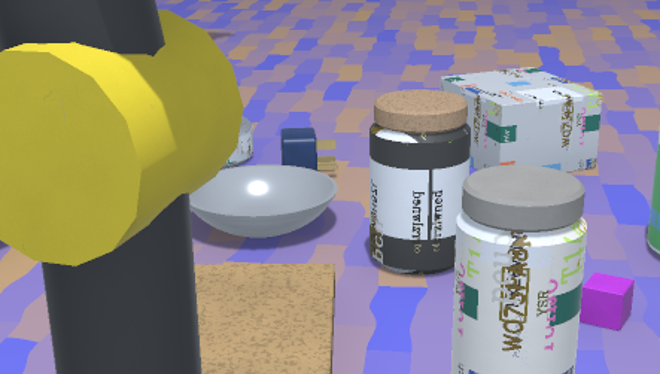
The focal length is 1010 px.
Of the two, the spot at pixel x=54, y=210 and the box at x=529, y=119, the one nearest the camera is the spot at pixel x=54, y=210.
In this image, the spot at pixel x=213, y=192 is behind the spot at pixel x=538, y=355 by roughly 35cm.
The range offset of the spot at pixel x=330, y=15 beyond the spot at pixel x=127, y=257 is 136cm.
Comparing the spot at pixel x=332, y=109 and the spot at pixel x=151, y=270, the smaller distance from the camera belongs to the spot at pixel x=151, y=270.
